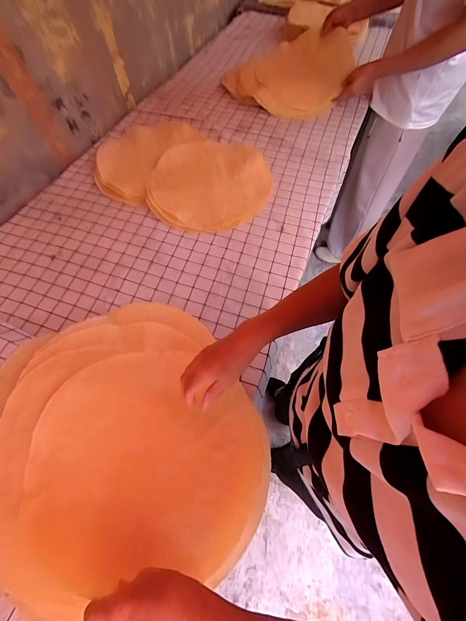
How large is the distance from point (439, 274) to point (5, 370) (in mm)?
663

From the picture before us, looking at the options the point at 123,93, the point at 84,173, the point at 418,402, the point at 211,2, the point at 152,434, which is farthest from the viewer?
the point at 211,2

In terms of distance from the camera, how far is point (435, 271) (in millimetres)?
172

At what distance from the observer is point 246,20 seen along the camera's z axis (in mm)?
1203

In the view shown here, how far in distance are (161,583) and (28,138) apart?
1.055m

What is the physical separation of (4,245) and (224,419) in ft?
2.375

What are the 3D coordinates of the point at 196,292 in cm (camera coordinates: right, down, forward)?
(-8.5, -4.3, 62.2)

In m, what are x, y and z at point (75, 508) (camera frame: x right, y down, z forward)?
(-0.227, 0.284, 0.380)

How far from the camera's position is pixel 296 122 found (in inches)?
36.43

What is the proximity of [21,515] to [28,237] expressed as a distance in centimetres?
63.2

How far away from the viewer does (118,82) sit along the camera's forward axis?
978mm

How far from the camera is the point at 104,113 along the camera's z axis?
0.951 meters

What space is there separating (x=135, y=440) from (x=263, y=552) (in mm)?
917

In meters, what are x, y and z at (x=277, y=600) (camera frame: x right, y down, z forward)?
(0.150, 0.969, 0.882)

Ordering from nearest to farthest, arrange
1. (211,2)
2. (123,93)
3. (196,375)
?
1. (196,375)
2. (123,93)
3. (211,2)

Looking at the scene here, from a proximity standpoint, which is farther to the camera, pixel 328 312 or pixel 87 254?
pixel 87 254

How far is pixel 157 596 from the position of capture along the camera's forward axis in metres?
0.262

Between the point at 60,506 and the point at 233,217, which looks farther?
the point at 233,217

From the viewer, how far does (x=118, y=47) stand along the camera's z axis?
91.8 centimetres

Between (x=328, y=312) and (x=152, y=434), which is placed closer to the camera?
(x=328, y=312)

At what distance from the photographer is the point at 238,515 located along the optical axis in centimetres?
37.1

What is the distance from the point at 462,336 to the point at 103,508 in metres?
0.479

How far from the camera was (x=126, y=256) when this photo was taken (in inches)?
26.38
